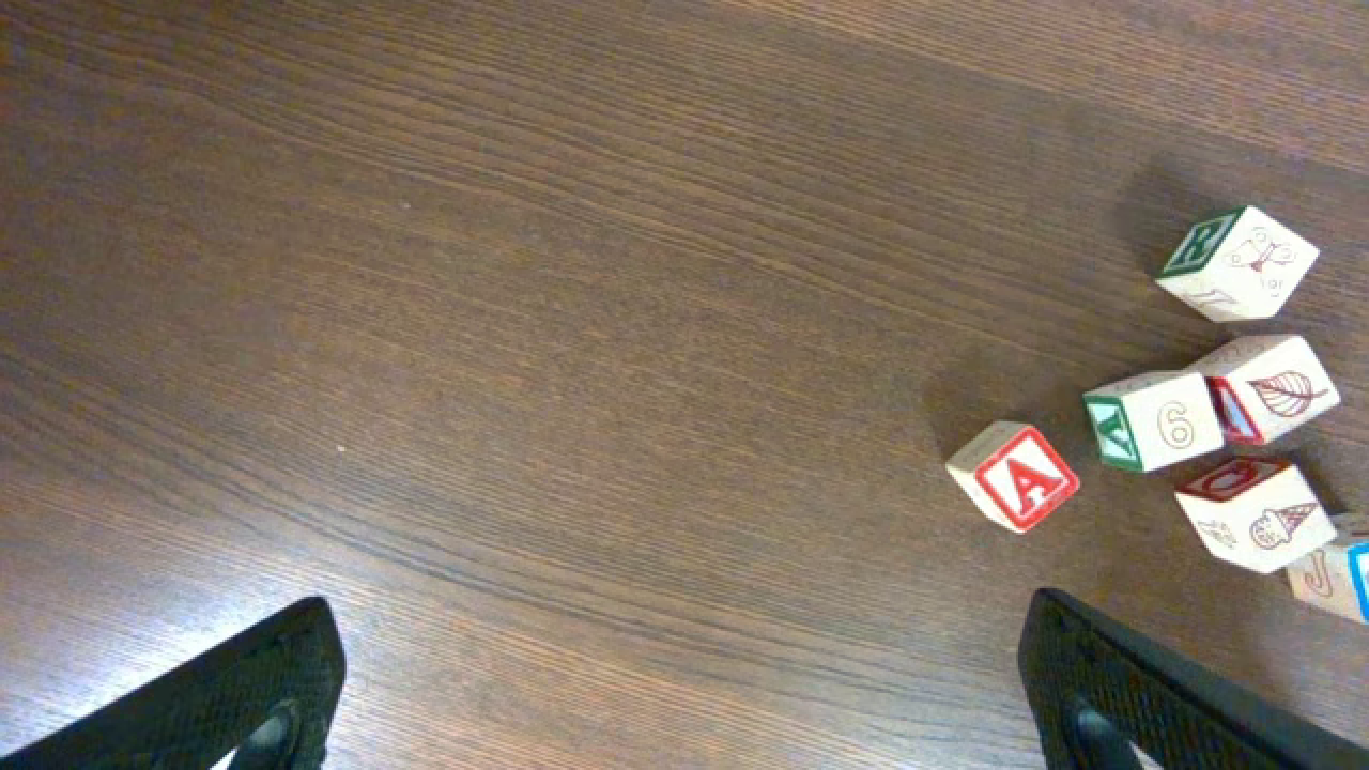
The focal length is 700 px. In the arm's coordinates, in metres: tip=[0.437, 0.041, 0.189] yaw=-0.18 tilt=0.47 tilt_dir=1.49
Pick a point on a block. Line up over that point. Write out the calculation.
Block: pixel (1237, 266)
Spot straight below the gripper: (708, 475)
Gap right in the image ≈ 0.193 m
Gap up in the image ≈ 0.082 m
Image right, in the arm's axes = (cos(yaw), sin(yaw)) = (cos(-0.18), sin(-0.18)) = (0.984, -0.179)
Image up, in the arm's axes = (-sin(yaw), cos(yaw)) = (0.179, 0.984)
Move = gap right × image right + gap up × image up = 0.193 × (0.984, -0.179) + 0.082 × (0.179, 0.984) = (0.205, 0.046) m
Goal = tip + move = (0.437, 0.041) + (0.205, 0.046) = (0.642, 0.087) m
Distance to move = √(0.205² + 0.046²) = 0.210 m
Lined up before moving (within 0.02 m)? 0.210 ≥ 0.02, so no
